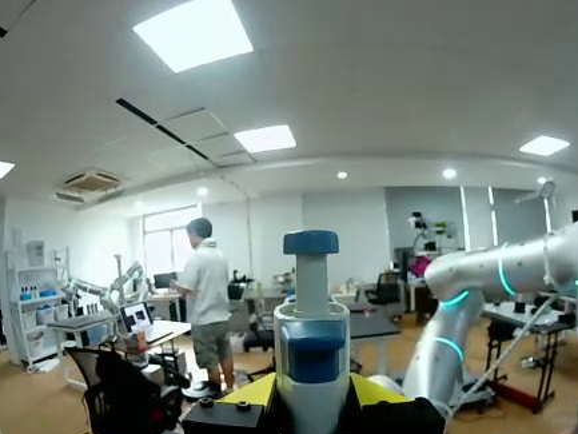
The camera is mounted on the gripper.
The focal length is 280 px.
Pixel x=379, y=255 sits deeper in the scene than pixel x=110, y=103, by 3.15 meters.
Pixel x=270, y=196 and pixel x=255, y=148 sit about 2.18 meters from each other.
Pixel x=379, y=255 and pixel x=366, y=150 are 2.23 meters apart.
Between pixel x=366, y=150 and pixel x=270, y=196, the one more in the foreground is pixel x=366, y=150.
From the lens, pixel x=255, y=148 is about 3.37 meters away.
